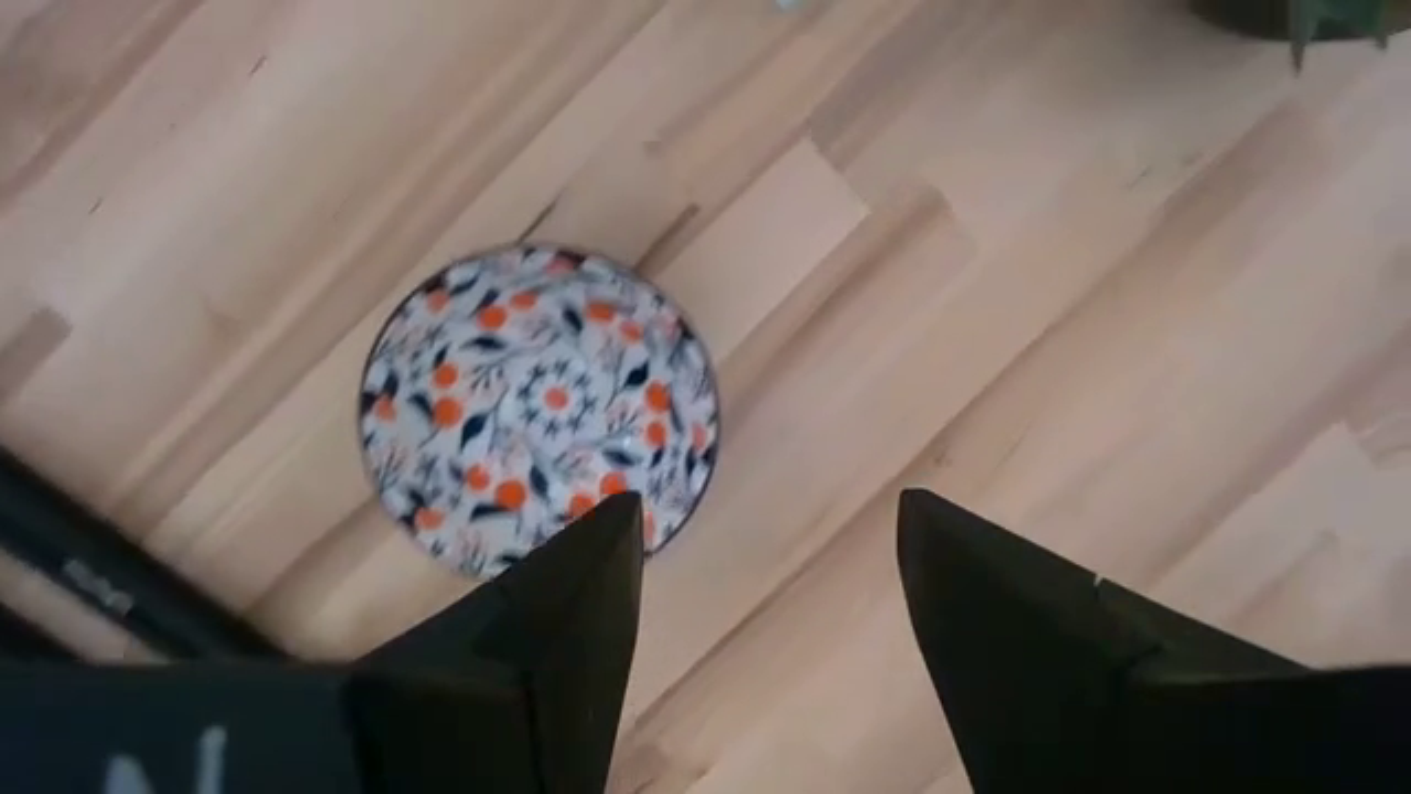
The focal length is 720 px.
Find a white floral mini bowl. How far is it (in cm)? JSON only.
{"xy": [541, 406], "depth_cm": 28.9}
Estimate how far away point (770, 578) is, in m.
0.328
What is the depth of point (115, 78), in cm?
25.6
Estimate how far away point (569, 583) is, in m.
0.074
